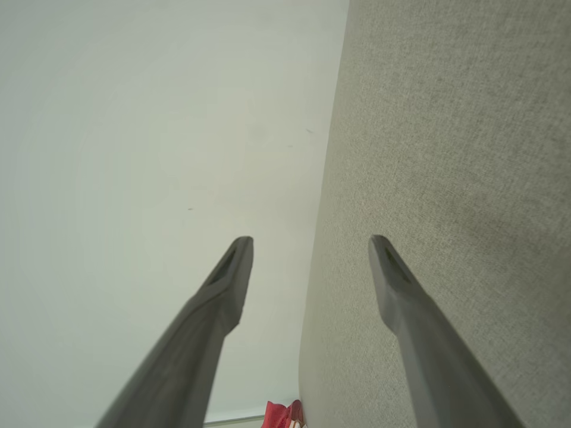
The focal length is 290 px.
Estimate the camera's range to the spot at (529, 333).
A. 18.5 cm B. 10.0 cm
B. 10.0 cm
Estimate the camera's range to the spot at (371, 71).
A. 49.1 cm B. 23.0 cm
B. 23.0 cm
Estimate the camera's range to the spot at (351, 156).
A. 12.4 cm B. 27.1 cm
B. 27.1 cm
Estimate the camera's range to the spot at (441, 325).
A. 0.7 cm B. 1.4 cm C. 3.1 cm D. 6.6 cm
D. 6.6 cm
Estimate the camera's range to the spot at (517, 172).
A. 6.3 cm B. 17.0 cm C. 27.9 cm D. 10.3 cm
D. 10.3 cm
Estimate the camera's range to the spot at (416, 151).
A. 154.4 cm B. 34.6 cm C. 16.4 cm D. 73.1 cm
C. 16.4 cm
